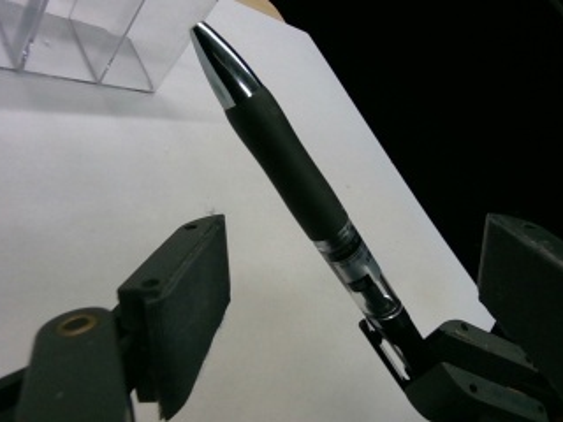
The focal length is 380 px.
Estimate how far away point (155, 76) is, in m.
0.263
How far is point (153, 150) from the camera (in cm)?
24.8
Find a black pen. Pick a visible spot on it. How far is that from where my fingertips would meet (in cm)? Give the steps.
Where the fingertips would meet: pixel (357, 236), depth ≈ 11.4 cm
Black pen: pixel (255, 118), depth ≈ 8.0 cm
Ahead = object depth - fingertip depth = 8.0 - 11.4 = -3.4 cm
Right of the fingertips ≈ -2.4 cm
Down from the fingertips ≈ -2.7 cm
Total distance = √(ahead² + right² + down²) = √((-3.4)² + (-2.4)² + (-2.7)²) = 5.0 cm
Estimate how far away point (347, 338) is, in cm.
28.3
